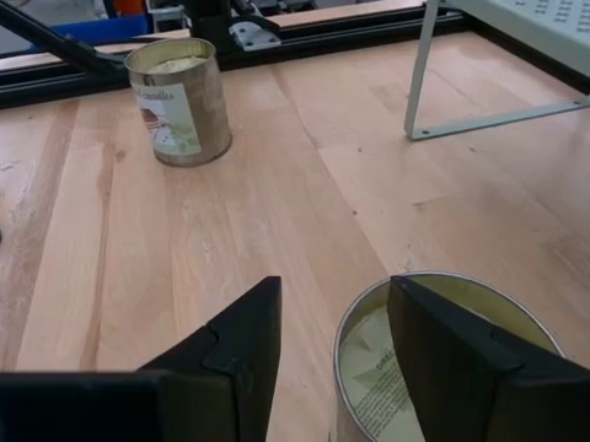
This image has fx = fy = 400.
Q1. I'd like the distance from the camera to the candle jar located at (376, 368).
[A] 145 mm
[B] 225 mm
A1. [A] 145 mm

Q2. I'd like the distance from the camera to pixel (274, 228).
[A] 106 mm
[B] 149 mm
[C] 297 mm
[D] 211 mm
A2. [C] 297 mm

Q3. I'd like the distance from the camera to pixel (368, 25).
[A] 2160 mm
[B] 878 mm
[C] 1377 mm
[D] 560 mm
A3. [D] 560 mm

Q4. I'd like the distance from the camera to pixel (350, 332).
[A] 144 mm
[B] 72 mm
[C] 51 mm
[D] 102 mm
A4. [A] 144 mm

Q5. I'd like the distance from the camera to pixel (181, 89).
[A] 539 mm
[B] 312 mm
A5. [B] 312 mm

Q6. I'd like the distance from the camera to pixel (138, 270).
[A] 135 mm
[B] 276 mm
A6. [B] 276 mm

